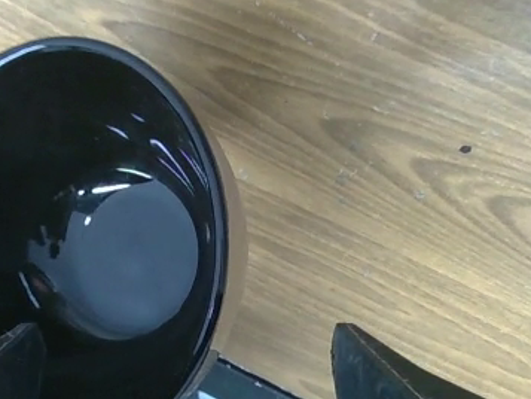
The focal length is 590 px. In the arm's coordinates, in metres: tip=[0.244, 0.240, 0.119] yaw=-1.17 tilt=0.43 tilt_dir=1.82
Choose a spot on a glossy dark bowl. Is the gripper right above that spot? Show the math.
Glossy dark bowl: pixel (72, 207)
Spot straight below the gripper: (307, 124)
Error right in the image ~ -0.057 m
Error up in the image ~ -0.003 m
Image right, in the arm's axes = (cos(yaw), sin(yaw)) = (cos(-1.17), sin(-1.17)) = (0.390, -0.921)
Image up, in the arm's axes = (-sin(yaw), cos(yaw)) = (0.921, 0.390)
Move = error right * image right + error up * image up = -0.057 * (0.390, -0.921) + (-0.003) * (0.921, 0.390) = (-0.025, 0.051) m
Goal = tip + move = (0.244, 0.240) + (-0.025, 0.051) = (0.219, 0.291) m
Distance to move = sqrt((-0.025)**2 + 0.051**2) = 0.057 m
Lined up (within 0.02 m)? 0.057 >= 0.02, so no
